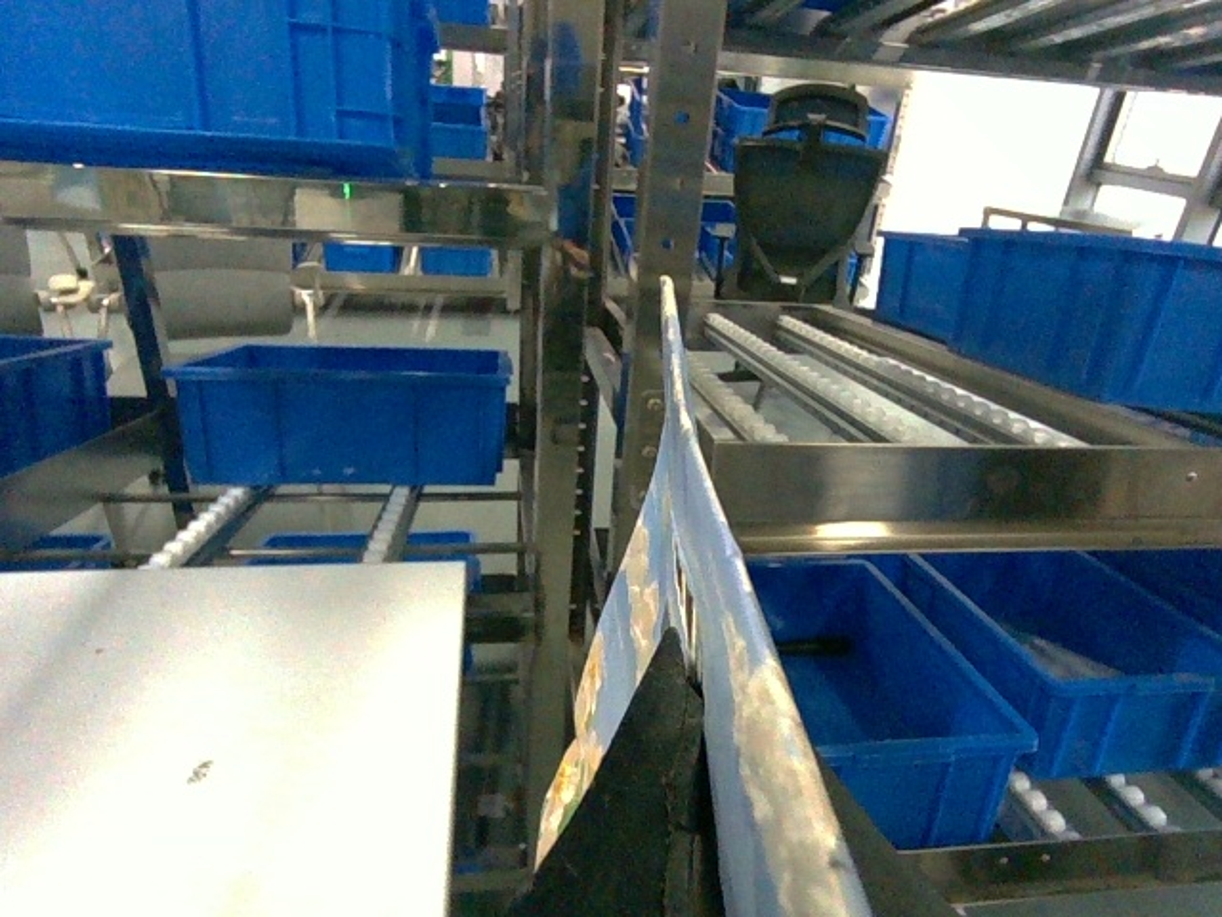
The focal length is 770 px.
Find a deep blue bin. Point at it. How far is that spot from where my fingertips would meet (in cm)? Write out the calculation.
Where the fingertips would meet: at (694, 647), depth ~ 10.1 cm
Deep blue bin: at (273, 415), depth ~ 105.6 cm
Forward = object depth - fingertip depth = 105.6 - 10.1 = 95.5 cm
Right of the fingertips ~ -49.5 cm
Down from the fingertips ~ -10.4 cm
Total distance = sqrt(forward**2 + right**2 + down**2) = sqrt(95.5**2 + (-49.5)**2 + (-10.4)**2) = 108.1 cm
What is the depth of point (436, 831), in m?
0.457
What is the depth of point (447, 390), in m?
1.082
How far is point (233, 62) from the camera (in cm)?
50.1
